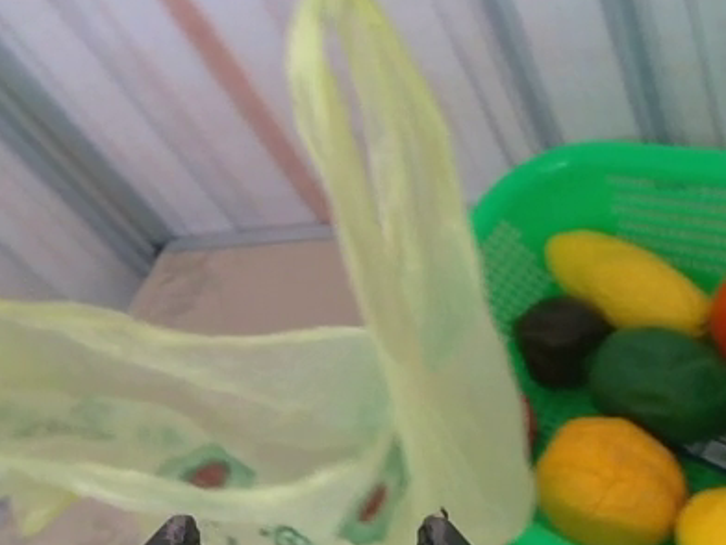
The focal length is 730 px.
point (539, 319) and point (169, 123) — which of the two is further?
point (169, 123)

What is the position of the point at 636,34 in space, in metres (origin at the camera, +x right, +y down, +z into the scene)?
(0.186, -0.162, 0.522)

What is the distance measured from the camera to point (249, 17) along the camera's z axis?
2.070ft

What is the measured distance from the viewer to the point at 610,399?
42.7 cm

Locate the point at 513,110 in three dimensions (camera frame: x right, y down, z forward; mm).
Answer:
(121, -130, 608)

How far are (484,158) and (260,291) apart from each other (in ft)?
0.866

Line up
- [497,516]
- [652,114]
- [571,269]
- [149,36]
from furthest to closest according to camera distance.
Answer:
[149,36]
[652,114]
[571,269]
[497,516]

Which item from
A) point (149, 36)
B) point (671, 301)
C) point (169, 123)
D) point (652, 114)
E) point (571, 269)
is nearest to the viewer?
point (671, 301)

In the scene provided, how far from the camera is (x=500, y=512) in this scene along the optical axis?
0.254m

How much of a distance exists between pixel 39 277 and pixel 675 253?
0.694 meters

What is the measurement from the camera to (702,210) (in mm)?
466

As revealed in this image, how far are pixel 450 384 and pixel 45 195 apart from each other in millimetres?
761

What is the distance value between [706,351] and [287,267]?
1.446 feet

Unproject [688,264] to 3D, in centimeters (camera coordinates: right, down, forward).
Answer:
(21.2, -0.5, 49.5)

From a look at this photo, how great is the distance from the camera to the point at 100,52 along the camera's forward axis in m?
0.731

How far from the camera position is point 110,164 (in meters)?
0.883

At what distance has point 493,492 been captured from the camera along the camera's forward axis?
0.251 m

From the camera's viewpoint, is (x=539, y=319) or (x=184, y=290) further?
(x=184, y=290)

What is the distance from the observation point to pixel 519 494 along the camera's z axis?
25.9 centimetres

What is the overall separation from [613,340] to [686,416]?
61 mm

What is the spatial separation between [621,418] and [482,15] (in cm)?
30.6

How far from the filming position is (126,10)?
67.3 centimetres

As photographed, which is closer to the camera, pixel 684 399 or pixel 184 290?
pixel 684 399
